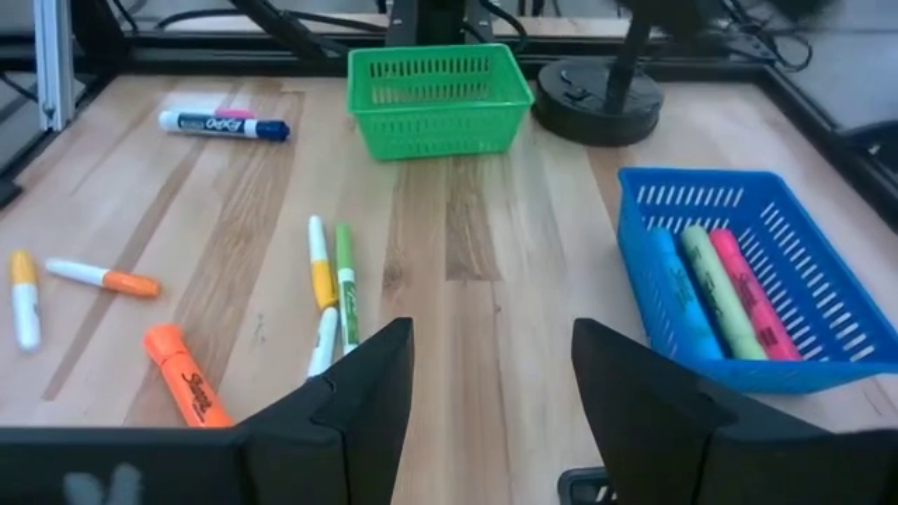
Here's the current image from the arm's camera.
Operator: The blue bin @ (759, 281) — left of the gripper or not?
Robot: nope
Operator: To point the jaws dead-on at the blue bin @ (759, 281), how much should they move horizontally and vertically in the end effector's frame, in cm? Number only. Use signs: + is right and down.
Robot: (20.3, 7.1)
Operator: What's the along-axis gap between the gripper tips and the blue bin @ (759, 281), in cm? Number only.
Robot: 19.0
